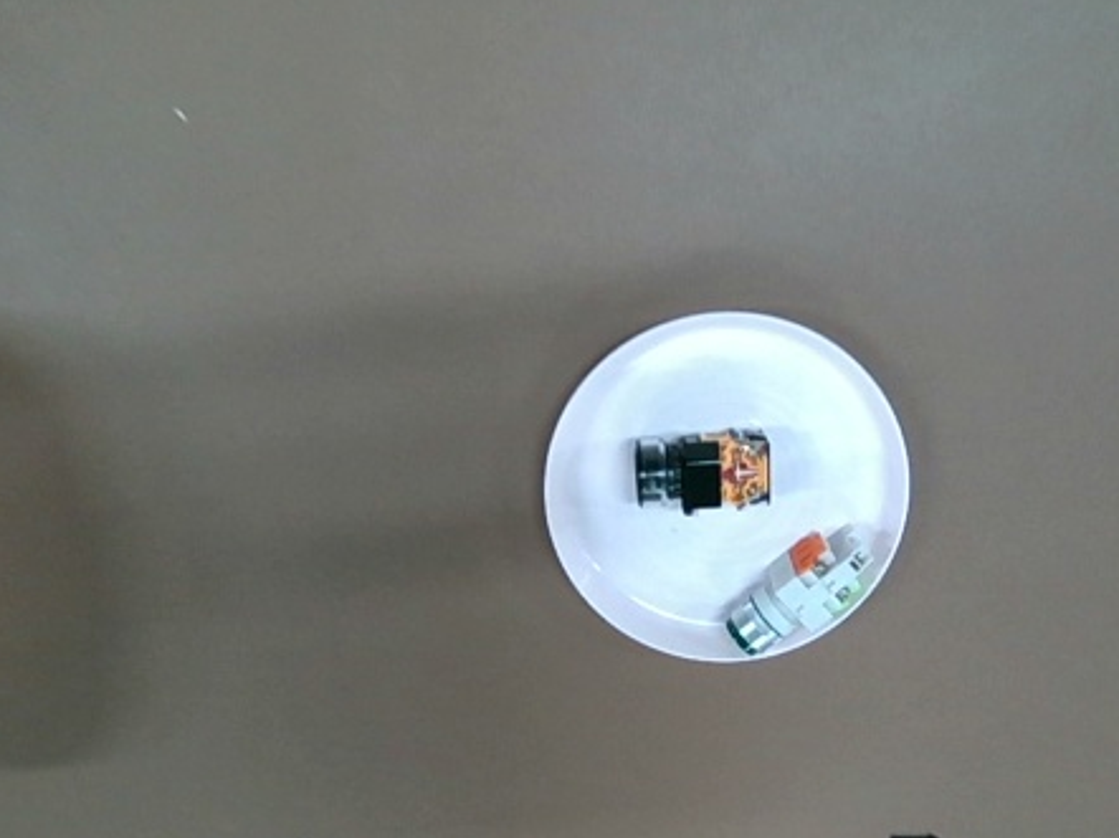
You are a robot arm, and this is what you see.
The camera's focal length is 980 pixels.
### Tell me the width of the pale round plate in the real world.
18.8 centimetres or so.

